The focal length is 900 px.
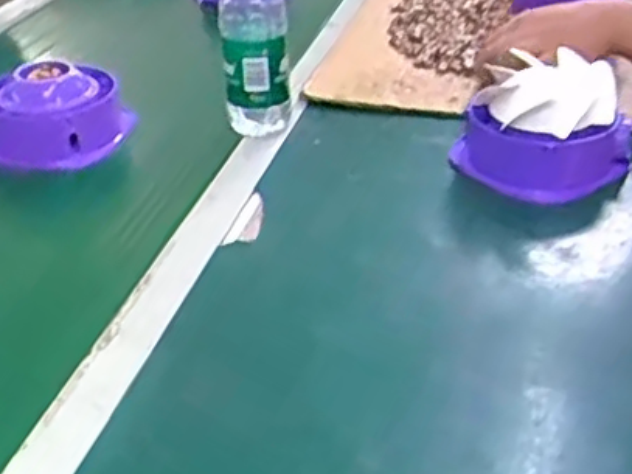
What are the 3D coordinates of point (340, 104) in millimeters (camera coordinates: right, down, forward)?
(25, -132, 900)

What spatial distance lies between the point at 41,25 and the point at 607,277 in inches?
69.16

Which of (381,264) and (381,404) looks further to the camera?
(381,264)

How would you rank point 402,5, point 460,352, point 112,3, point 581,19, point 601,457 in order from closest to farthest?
point 601,457 < point 460,352 < point 581,19 < point 402,5 < point 112,3

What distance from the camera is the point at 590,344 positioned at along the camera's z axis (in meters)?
0.578

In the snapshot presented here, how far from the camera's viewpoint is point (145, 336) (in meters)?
0.605

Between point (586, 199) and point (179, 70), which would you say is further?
point (179, 70)

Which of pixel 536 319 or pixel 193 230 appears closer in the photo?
pixel 536 319

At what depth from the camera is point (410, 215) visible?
0.730 metres

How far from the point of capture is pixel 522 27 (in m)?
0.901

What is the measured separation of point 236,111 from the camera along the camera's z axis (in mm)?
835

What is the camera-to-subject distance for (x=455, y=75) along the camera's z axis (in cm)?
94.5

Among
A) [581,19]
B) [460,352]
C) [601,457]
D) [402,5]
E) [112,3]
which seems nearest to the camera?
[601,457]

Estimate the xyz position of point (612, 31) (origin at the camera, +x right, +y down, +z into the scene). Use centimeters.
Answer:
(28.3, -19.5, 84.9)

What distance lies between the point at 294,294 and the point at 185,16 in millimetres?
1247

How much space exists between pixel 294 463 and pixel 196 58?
145.3 cm

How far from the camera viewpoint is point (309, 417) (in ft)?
1.722

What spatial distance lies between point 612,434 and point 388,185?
1.063ft

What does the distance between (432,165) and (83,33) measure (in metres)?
1.298

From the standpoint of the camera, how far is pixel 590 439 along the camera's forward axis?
51.2cm

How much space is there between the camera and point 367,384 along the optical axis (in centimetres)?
54.9

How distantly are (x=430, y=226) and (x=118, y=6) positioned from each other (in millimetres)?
1236

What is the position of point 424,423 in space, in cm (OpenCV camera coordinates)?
(6.3, 10.8, 52.4)
